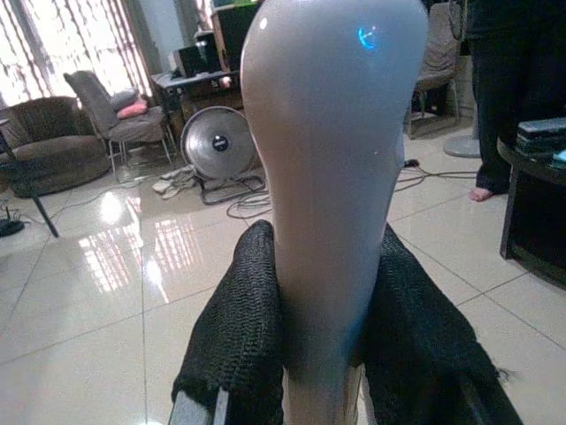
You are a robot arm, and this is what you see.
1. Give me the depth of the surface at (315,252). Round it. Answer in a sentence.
Along the camera's viewing axis, the surface at (315,252) is 0.06m out.
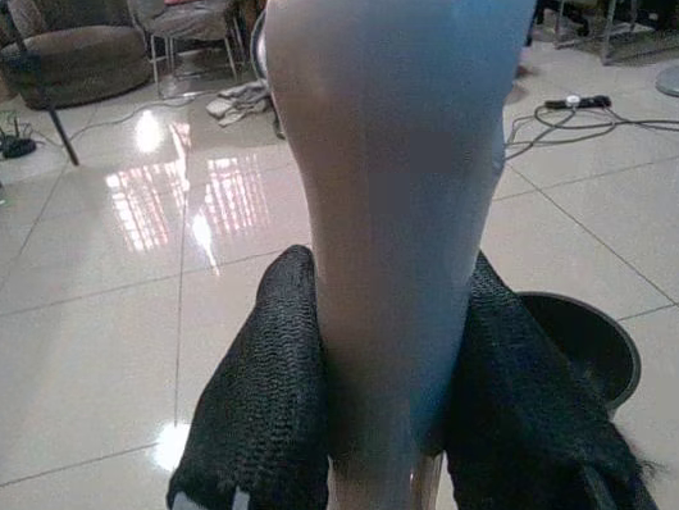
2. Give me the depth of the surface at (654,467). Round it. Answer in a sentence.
Along the camera's viewing axis, the surface at (654,467) is 0.85m out.
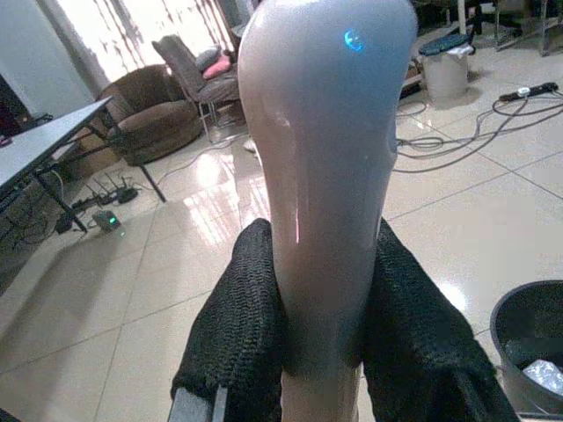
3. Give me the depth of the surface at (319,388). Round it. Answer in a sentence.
Along the camera's viewing axis, the surface at (319,388) is 0.08m out.
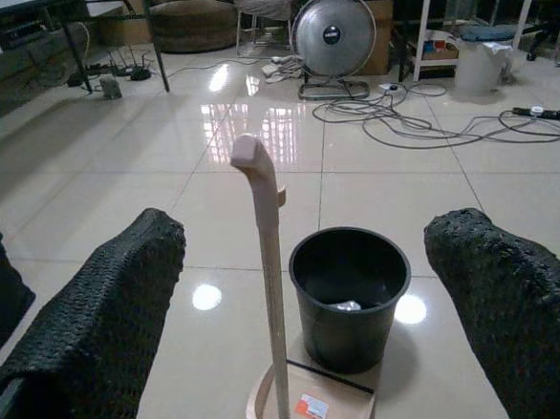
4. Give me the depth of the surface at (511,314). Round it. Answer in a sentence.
Along the camera's viewing axis, the surface at (511,314) is 0.07m out.
